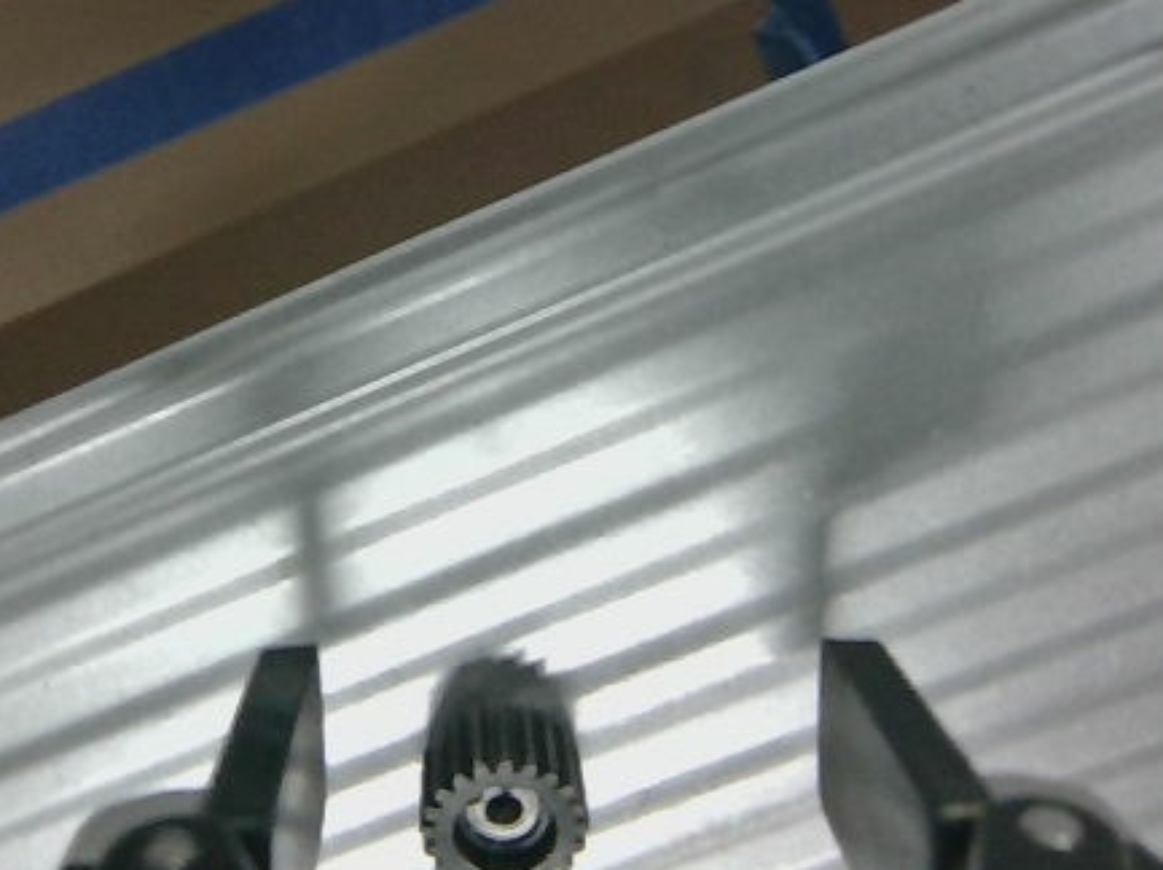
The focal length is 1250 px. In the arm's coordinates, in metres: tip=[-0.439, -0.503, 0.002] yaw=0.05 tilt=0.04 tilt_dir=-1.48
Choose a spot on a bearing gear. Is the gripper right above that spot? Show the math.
Bearing gear: at (503, 796)
Spot straight below the gripper: (563, 682)
Offset right in the picture ≈ -0.009 m
Offset up in the picture ≈ -0.012 m
Picture right, in the arm's axes = (cos(yaw), sin(yaw)) = (cos(0.05), sin(0.05)) = (0.999, 0.050)
Picture up, in the arm's axes = (-sin(yaw), cos(yaw)) = (-0.050, 0.999)
Move = offset right * picture right + offset up * picture up = -0.009 * (0.999, 0.050) + (-0.012) * (-0.050, 0.999) = (-0.008, -0.012) m
Goal = tip + move = (-0.439, -0.503) + (-0.008, -0.012) = (-0.447, -0.515) m
Length of the move = sqrt((-0.008)^2 + (-0.012)^2) = 0.014 m
Lined up (within 0.02 m)? 0.014 < 0.02, so yes
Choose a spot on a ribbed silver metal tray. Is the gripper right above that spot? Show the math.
Ribbed silver metal tray: at (1011, 363)
Spot straight below the gripper: (563, 682)
Offset right in the picture ≈ 0.057 m
Offset up in the picture ≈ 0.043 m
Picture right, in the arm's axes = (cos(yaw), sin(yaw)) = (cos(0.05), sin(0.05)) = (0.999, 0.050)
Picture up, in the arm's axes = (-sin(yaw), cos(yaw)) = (-0.050, 0.999)
Move = offset right * picture right + offset up * picture up = 0.057 * (0.999, 0.050) + 0.043 * (-0.050, 0.999) = (0.055, 0.046) m
Goal = tip + move = (-0.439, -0.503) + (0.055, 0.046) = (-0.384, -0.457) m
Length of the move = sqrt(0.055^2 + 0.046^2) = 0.072 m
Lined up (within 0.02 m)? 0.072 >= 0.02, so no
